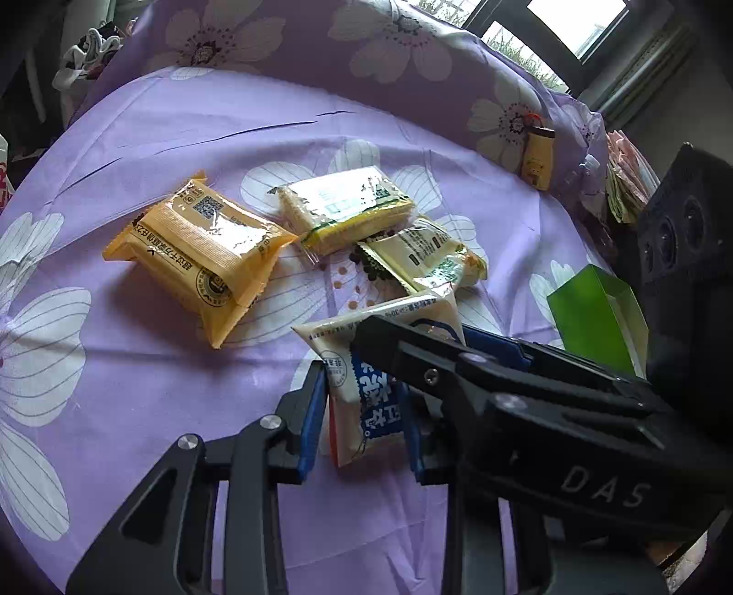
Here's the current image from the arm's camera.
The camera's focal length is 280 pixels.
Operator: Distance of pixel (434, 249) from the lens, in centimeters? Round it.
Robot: 19
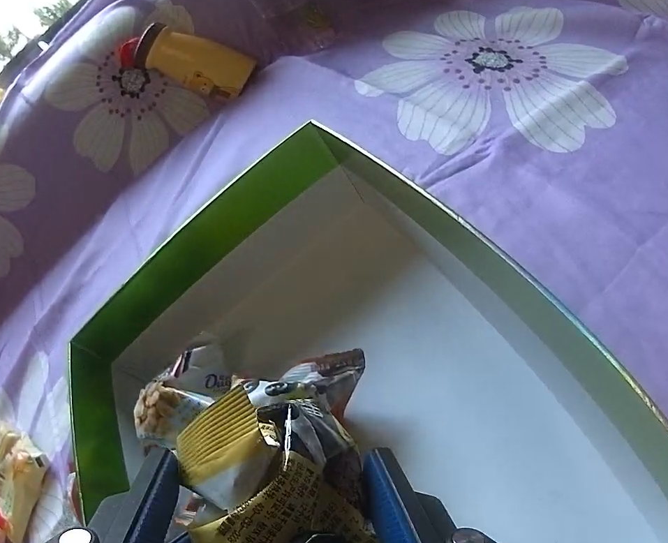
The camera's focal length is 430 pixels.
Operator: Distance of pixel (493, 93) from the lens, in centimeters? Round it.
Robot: 30
